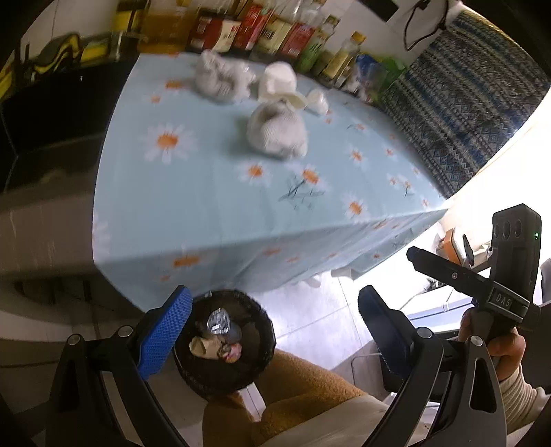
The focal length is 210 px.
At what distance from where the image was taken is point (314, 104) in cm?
33.4

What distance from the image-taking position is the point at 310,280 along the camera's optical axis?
1.243 metres

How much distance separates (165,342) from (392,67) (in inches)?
35.20

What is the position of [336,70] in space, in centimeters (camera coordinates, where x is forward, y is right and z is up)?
(43.4, 16.2, 42.4)

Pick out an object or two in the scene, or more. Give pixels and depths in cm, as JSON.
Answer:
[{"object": "black bin", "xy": [224, 344], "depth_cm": 48.5}, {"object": "daisy tablecloth", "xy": [193, 192], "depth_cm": 18.1}]

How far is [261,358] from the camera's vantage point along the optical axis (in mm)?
472

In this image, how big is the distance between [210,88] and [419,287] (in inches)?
87.66

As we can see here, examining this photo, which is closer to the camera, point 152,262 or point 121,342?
point 121,342

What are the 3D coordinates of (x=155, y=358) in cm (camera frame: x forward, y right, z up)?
(6.4, -4.9, -5.2)

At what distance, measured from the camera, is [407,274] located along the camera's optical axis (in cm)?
169.4

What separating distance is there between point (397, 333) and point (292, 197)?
184 millimetres

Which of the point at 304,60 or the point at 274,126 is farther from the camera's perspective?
the point at 304,60

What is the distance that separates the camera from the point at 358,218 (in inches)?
10.58

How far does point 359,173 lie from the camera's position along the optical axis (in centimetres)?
32.5

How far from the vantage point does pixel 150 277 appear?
0.186m

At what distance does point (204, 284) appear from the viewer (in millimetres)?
317

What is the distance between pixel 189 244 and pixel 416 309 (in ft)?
5.493

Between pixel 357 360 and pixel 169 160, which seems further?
pixel 357 360
